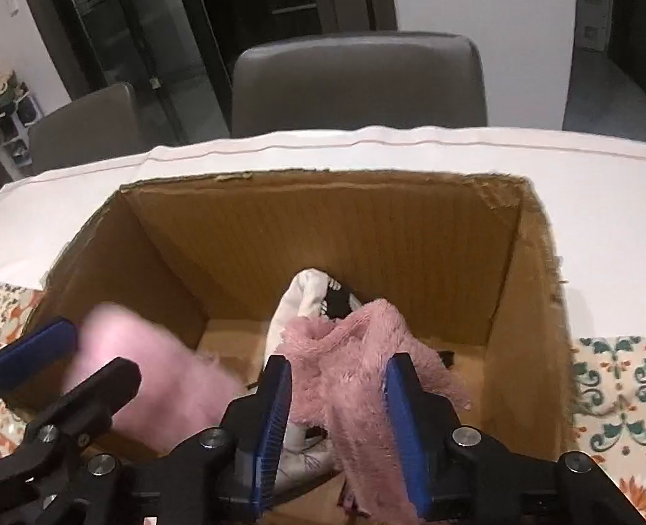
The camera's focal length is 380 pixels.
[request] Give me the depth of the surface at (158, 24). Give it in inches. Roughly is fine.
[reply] 50
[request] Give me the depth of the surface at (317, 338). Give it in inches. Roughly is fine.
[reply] 7
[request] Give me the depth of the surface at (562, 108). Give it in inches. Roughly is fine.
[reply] 42
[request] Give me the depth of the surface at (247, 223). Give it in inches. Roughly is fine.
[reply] 8
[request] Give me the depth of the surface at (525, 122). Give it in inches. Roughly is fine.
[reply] 46
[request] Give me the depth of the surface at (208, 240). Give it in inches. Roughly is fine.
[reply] 9
